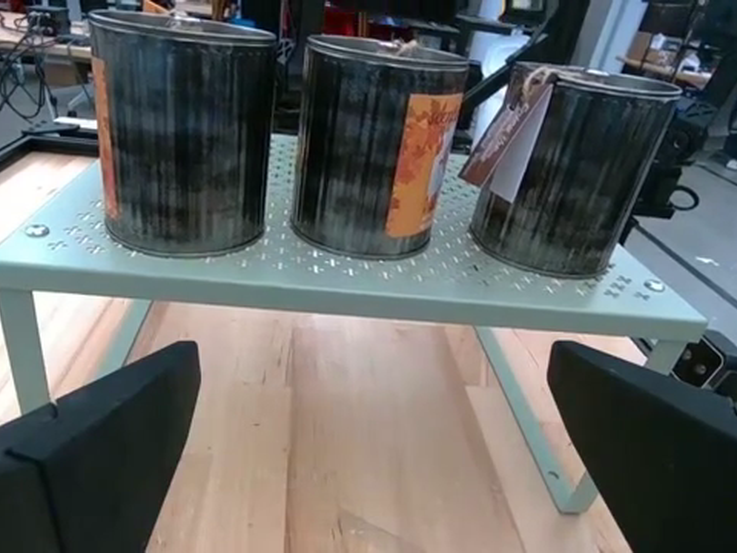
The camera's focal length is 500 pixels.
Which is farther out, pixel (419, 358) or pixel (257, 111)? pixel (419, 358)
From the camera's viewpoint, is pixel (149, 237) closer in than pixel (34, 430)? Yes or no? No
Which one is more distant from the lens: pixel (304, 387) or pixel (51, 200)? pixel (304, 387)
What's the camera depth reading for pixel (446, 195)? (in cm) 34.0
Roughly how far is pixel (149, 237) from pixel (34, 430) in the actual scene? (in cm) 15.9
I'd like to know the distance between pixel (419, 358) and pixel (446, 195). (in cm) 16.9
